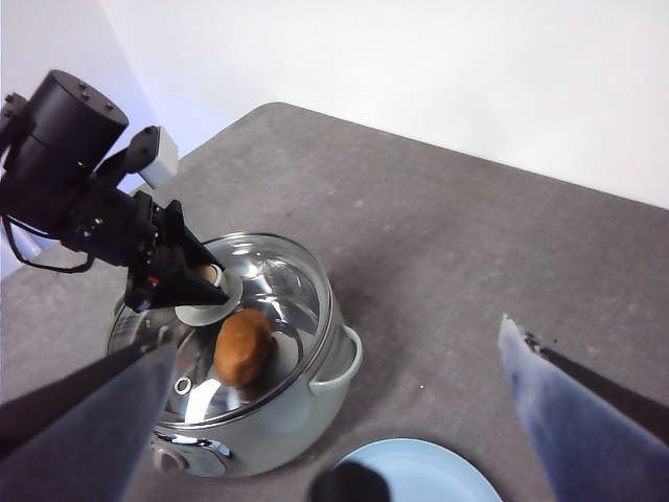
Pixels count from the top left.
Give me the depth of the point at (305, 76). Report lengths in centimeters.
That's 99.0 centimetres.
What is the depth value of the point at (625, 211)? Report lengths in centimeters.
It's about 68.6 centimetres away.
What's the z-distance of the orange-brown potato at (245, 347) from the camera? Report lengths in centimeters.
I'd estimate 50.9 centimetres.
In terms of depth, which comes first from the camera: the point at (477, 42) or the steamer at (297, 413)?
The steamer at (297, 413), by the look of it.
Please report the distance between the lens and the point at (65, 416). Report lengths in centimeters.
Somewhere near 8.2 centimetres.
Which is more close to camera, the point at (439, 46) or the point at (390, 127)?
It looks like the point at (439, 46) is nearer.
